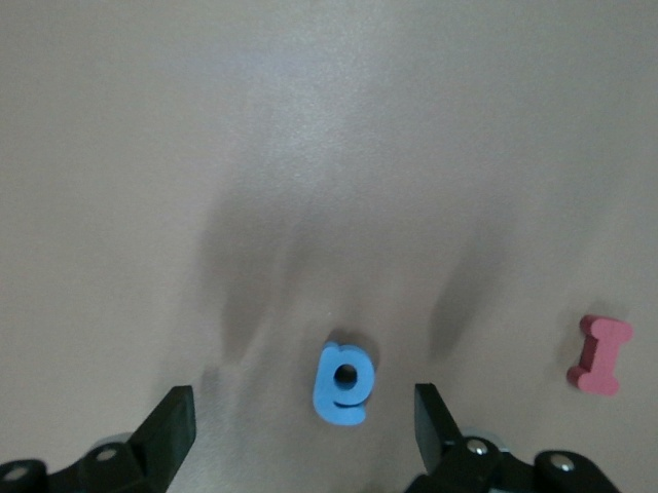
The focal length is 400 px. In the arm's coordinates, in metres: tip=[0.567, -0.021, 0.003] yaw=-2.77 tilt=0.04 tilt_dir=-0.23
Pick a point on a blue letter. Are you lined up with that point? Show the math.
Blue letter: pixel (341, 383)
Spot straight below the gripper: (306, 385)
Error right in the image ≈ 0.015 m
Error up in the image ≈ 0.001 m
Image right, in the arm's axes = (cos(yaw), sin(yaw)) = (cos(-2.77), sin(-2.77)) = (-0.932, -0.363)
Image up, in the arm's axes = (-sin(yaw), cos(yaw)) = (0.363, -0.932)
Move = error right × image right + error up × image up = 0.015 × (-0.932, -0.363) + 0.001 × (0.363, -0.932) = (-0.014, -0.006) m
New position = tip + move = (0.567, -0.021) + (-0.014, -0.006) = (0.553, -0.027) m
Length of the move = √((-0.014)² + (-0.006)²) = 0.015 m
Lined up (within 0.02 m)? 0.015 < 0.02, so yes
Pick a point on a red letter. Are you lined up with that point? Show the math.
Red letter: pixel (598, 354)
Spot straight below the gripper: (306, 385)
Error right in the image ≈ 0.121 m
Error up in the image ≈ 0.014 m
Image right, in the arm's axes = (cos(yaw), sin(yaw)) = (cos(-2.77), sin(-2.77)) = (-0.932, -0.363)
Image up, in the arm's axes = (-sin(yaw), cos(yaw)) = (0.363, -0.932)
Move = error right × image right + error up × image up = 0.121 × (-0.932, -0.363) + 0.014 × (0.363, -0.932) = (-0.108, -0.057) m
New position = tip + move = (0.567, -0.021) + (-0.108, -0.057) = (0.459, -0.078) m
Length of the move = √((-0.108)² + (-0.057)²) = 0.122 m
Lined up (within 0.02 m)? 0.122 ≥ 0.02, so no
